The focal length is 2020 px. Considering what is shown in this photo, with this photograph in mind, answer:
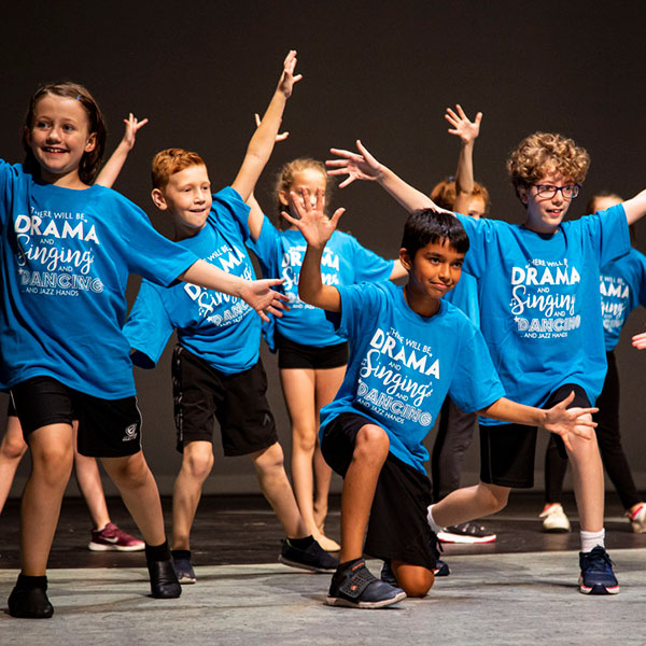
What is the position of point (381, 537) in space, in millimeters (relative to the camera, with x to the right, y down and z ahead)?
(165, 602, 5676)

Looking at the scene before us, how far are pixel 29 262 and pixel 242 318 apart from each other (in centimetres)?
175

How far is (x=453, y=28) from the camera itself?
12.8 m

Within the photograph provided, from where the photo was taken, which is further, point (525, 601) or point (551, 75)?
point (551, 75)

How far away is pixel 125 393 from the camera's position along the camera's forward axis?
17.7 feet

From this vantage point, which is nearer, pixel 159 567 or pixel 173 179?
pixel 159 567

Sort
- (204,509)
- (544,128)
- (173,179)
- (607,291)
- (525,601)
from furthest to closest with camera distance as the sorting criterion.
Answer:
1. (544,128)
2. (204,509)
3. (607,291)
4. (173,179)
5. (525,601)

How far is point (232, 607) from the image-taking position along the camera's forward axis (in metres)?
5.30

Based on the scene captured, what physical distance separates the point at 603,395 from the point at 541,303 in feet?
10.6

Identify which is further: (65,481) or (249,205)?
(249,205)

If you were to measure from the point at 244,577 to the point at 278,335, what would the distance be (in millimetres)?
1740

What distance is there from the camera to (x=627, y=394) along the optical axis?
13.1 metres

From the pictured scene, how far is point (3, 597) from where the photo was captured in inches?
220

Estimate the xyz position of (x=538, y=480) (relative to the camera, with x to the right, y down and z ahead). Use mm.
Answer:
(1380, 1008, 12937)

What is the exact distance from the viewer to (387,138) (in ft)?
41.7

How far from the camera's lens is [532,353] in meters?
6.25

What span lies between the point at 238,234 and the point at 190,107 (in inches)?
207

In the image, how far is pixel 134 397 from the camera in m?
5.48

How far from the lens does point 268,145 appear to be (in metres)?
7.15

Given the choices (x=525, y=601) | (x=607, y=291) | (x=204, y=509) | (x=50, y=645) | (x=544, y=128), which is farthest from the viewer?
(x=544, y=128)

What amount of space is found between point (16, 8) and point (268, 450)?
583cm

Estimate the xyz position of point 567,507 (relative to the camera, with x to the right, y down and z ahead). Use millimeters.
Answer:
(1317, 993, 10883)

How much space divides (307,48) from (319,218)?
743 cm
